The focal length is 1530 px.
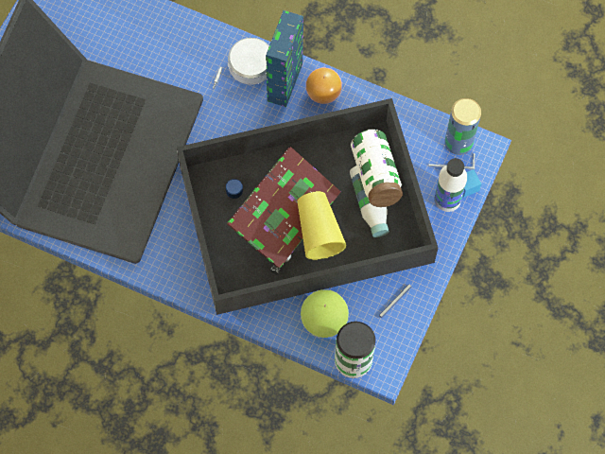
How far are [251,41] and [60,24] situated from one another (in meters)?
0.370

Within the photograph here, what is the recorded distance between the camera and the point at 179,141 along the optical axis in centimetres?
281.0

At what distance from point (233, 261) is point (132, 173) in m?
0.249

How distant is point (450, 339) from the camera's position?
11.505 ft

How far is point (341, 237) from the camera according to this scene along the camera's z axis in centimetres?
263.9

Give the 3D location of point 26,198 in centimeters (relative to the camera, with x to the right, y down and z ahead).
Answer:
(-49.7, -5.2, 276.4)

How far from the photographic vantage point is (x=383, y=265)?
2.679 m

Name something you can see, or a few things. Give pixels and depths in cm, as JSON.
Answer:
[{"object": "jar", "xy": [376, 168], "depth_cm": 267.5}, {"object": "box", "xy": [285, 58], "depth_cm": 268.3}]

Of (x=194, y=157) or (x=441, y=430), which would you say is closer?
(x=194, y=157)

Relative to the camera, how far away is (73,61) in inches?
111.65

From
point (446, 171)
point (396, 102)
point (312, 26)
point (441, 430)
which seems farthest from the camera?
point (312, 26)

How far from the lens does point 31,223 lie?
9.012 ft

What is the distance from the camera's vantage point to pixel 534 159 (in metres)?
3.677

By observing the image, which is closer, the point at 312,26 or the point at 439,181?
the point at 439,181

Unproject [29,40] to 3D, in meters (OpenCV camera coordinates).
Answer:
(-0.485, -0.332, 2.722)

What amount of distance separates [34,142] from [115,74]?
8.35 inches

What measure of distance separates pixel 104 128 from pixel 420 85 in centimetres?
114.9

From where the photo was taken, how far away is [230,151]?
9.152 ft
